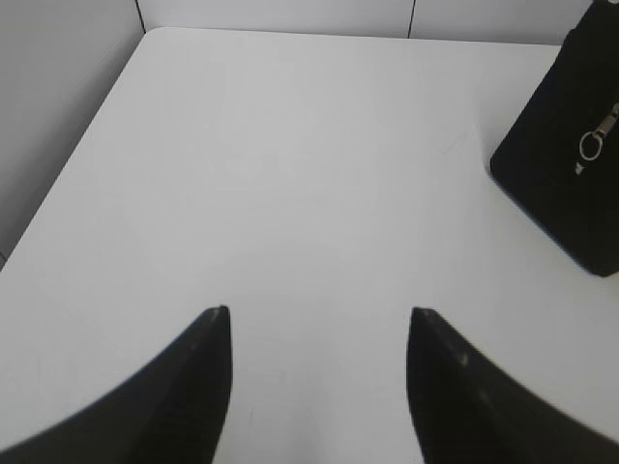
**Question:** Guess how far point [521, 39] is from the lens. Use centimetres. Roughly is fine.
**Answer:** approximately 67 cm

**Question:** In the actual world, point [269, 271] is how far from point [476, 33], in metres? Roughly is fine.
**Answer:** approximately 0.48 m

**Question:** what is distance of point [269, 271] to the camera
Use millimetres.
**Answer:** approximately 410 mm

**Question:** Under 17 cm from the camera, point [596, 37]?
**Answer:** no

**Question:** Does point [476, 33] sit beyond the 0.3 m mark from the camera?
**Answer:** yes

